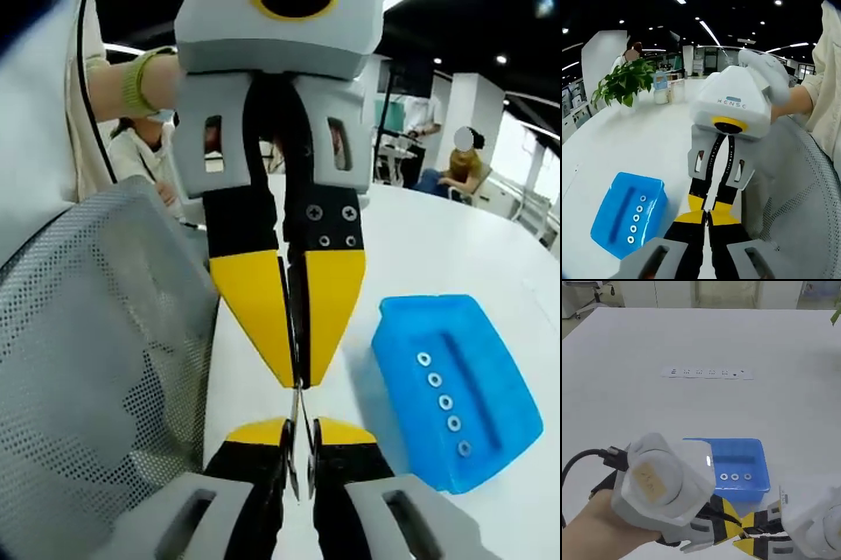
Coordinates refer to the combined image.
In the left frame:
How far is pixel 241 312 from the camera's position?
0.072 meters

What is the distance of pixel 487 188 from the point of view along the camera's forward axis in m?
2.174

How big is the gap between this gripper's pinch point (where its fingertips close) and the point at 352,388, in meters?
0.081

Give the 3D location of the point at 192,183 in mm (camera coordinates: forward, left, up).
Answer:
(71, 28, 31)

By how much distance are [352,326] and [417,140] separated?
2088 millimetres

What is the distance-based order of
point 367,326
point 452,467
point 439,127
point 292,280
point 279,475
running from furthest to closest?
point 439,127 → point 367,326 → point 452,467 → point 292,280 → point 279,475

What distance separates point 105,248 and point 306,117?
7.30 inches

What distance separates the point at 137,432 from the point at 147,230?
173 millimetres

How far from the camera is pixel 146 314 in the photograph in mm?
203

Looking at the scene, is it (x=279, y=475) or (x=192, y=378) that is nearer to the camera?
(x=279, y=475)

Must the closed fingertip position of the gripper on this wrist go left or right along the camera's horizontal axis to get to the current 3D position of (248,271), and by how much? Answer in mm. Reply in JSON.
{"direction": "left", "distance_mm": 23}

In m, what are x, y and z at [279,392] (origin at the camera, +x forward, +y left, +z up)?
(0.182, 0.002, -0.089)

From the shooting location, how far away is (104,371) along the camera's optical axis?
0.159 m

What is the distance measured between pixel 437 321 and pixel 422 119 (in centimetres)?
233.4

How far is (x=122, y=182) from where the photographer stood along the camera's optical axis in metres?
0.173

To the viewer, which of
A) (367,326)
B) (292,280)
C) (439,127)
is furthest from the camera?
(439,127)

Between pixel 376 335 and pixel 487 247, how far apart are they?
0.464 meters

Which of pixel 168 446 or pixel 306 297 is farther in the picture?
pixel 168 446

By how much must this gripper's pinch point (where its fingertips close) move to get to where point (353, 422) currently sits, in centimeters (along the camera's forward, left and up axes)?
(4.1, -4.2, -3.8)

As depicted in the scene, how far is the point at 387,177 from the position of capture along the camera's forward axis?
6.711 feet

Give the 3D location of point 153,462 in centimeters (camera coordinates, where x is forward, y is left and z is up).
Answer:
(13.6, 10.5, -14.0)

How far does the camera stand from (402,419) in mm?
149

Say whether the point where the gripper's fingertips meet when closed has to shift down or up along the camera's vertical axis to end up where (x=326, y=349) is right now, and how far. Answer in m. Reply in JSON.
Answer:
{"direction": "up", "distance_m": 0.048}

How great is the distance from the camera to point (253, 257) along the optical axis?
72 millimetres

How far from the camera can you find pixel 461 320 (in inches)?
8.03

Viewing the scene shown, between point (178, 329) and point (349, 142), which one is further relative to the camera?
point (178, 329)

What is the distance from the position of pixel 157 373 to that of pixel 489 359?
1.023 ft
